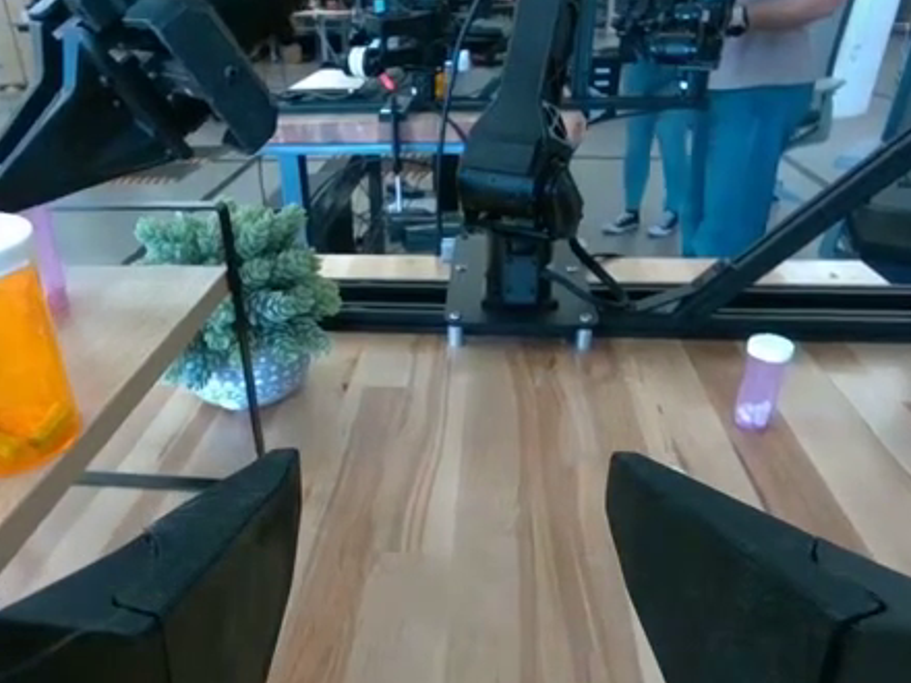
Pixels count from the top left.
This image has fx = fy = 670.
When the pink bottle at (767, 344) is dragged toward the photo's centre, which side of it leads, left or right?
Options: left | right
left
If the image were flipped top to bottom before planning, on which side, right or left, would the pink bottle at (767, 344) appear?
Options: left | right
right
